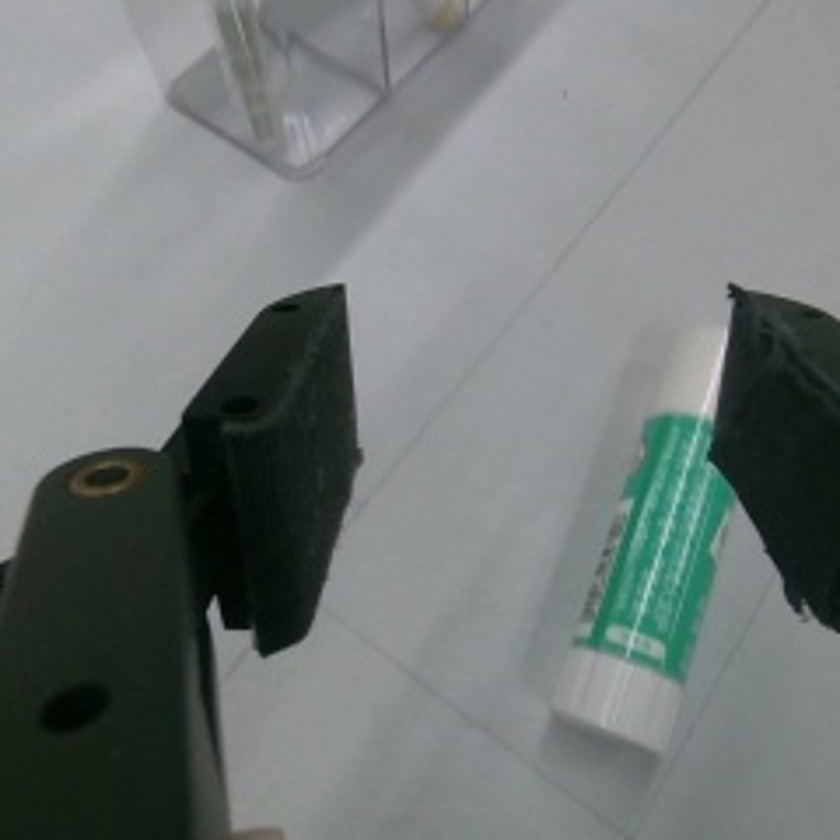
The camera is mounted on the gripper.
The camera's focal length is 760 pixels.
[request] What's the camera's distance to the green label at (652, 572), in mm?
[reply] 160 millimetres, roughly.
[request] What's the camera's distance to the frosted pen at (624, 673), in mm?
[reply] 153 millimetres, roughly.
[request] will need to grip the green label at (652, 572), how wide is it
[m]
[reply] 0.023 metres wide.
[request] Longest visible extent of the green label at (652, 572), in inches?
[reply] 2.2 inches, roughly.
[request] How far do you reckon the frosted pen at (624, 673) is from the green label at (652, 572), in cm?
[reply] ~2.2 centimetres
